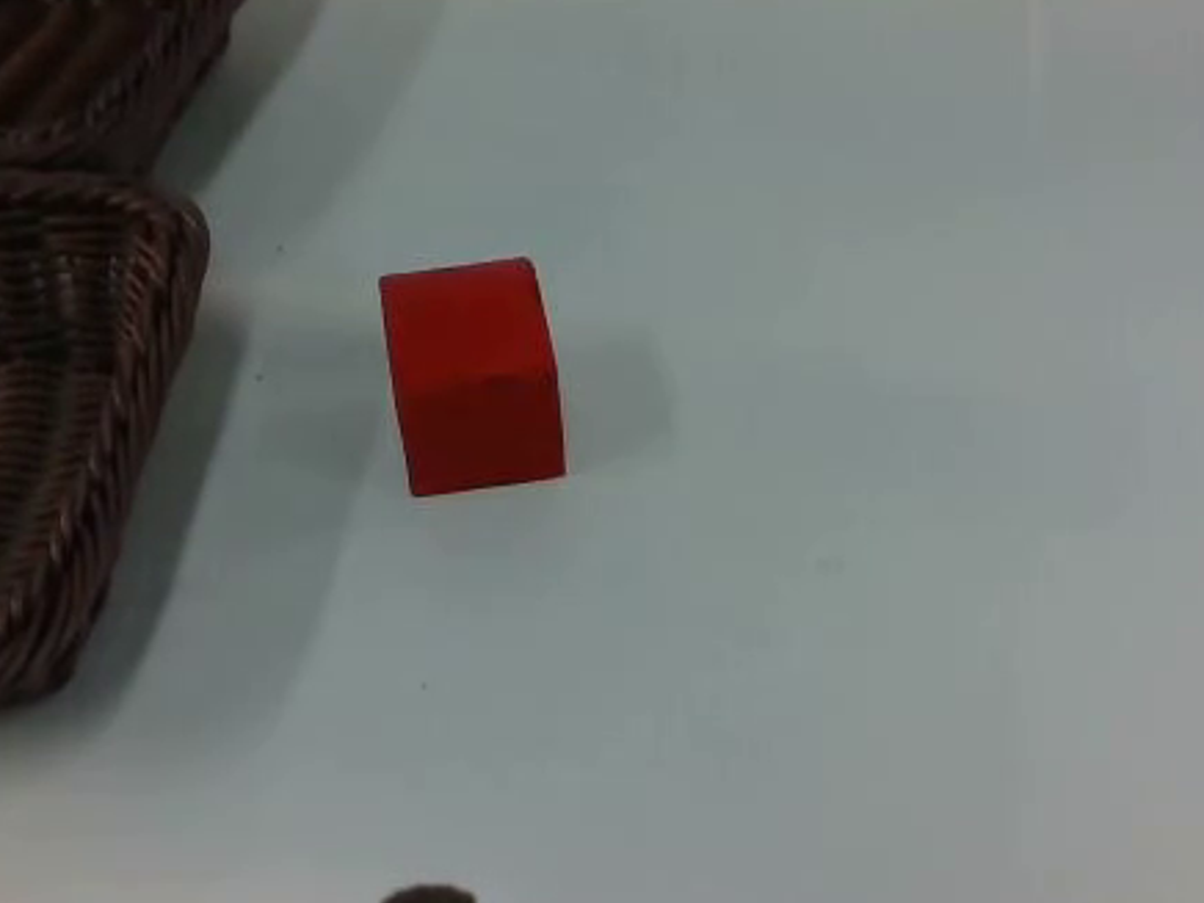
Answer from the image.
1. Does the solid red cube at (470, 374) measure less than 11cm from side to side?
yes
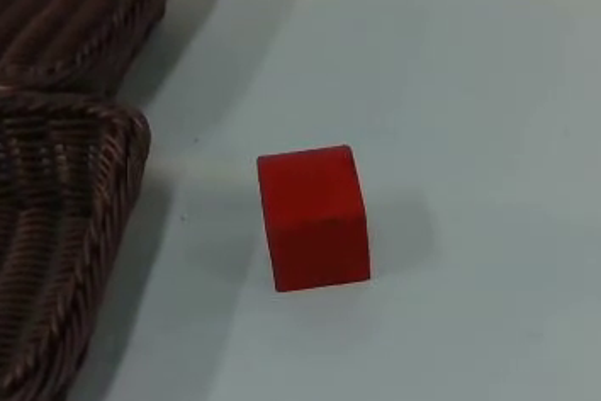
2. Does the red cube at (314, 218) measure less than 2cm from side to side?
no
